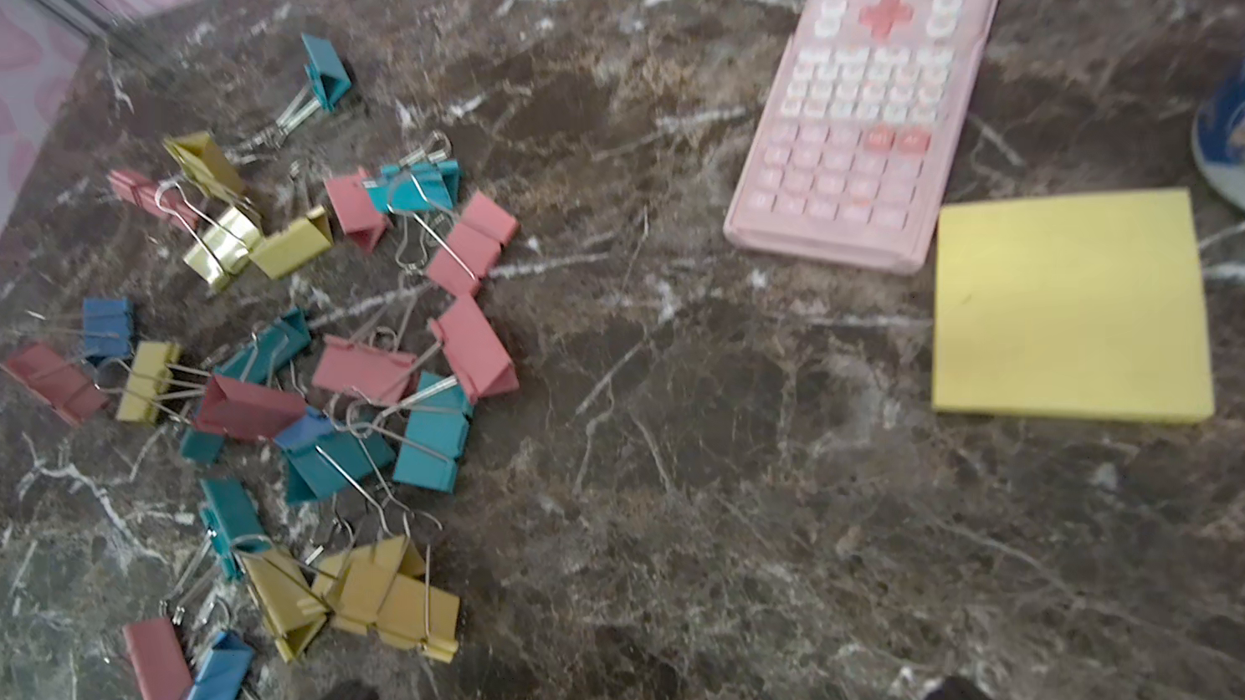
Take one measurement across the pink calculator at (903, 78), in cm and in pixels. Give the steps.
Actual size: about 8.2 cm
Edges: (786, 46), (969, 97)
Apparent size = sqrt((969 - 786)^2 + (97 - 46)^2) = 190 px
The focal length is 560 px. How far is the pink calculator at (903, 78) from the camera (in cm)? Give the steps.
Depth = focal length * actual size / apparent size = 560 * 8.2 / 190 = 24.2 cm
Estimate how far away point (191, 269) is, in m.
0.415
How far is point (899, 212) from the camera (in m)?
0.216
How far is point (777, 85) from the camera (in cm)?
25.6
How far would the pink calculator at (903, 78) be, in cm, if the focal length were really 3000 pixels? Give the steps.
Depth = focal length * actual size / apparent size = 3000 * 8.2 / 190 = 129.5 cm
